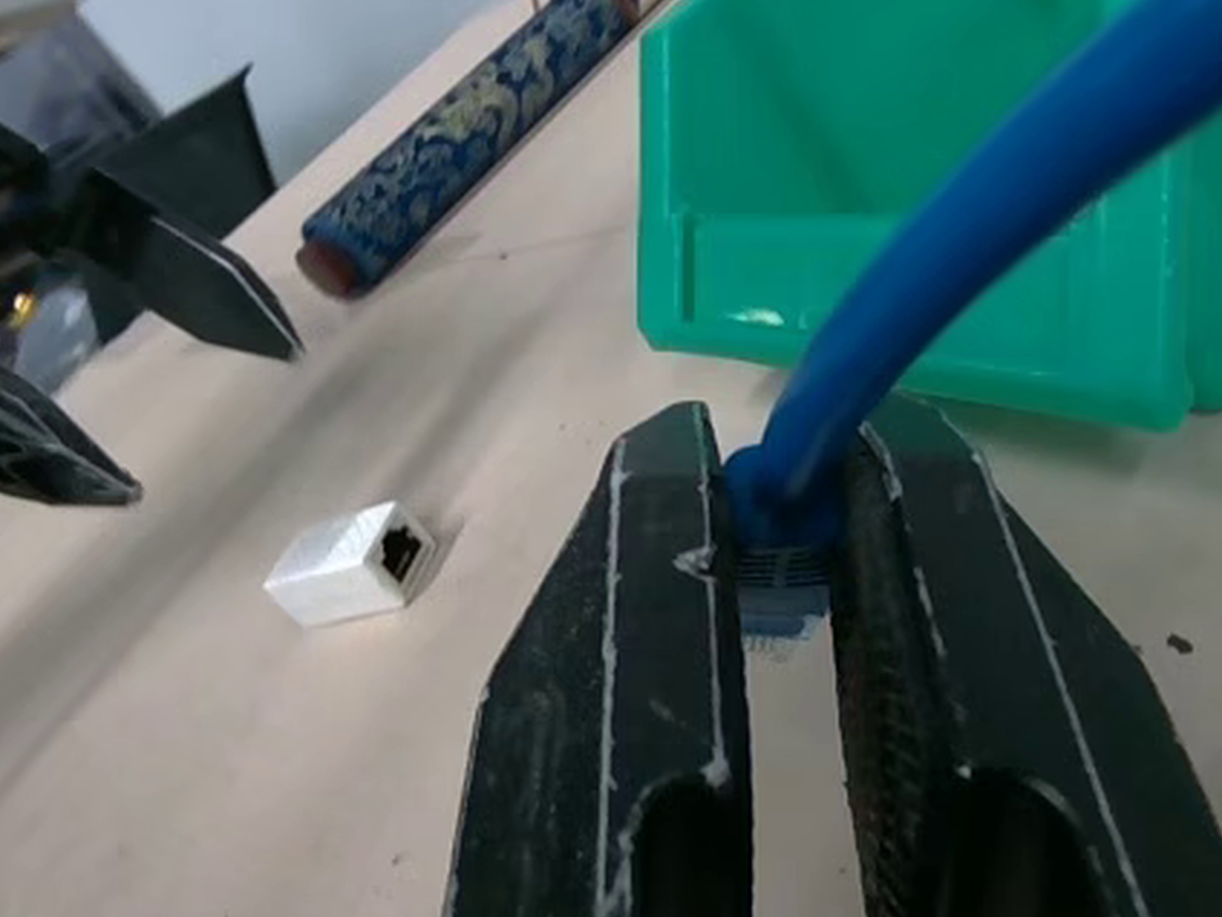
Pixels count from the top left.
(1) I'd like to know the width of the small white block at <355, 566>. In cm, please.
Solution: Maybe 2.1cm.
